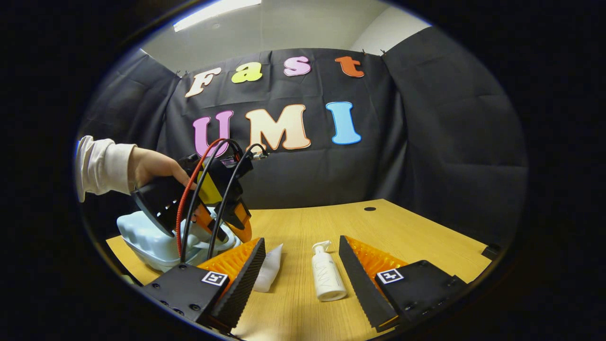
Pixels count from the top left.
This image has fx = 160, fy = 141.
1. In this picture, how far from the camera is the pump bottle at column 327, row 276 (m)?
0.19 m or so.
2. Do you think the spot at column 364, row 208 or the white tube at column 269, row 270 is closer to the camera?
The white tube at column 269, row 270.
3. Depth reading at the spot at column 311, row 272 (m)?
Depth: 0.26 m.
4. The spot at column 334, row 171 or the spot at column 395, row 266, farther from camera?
It's the spot at column 334, row 171.
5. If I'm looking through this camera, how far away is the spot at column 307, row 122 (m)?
I'd say 0.85 m.
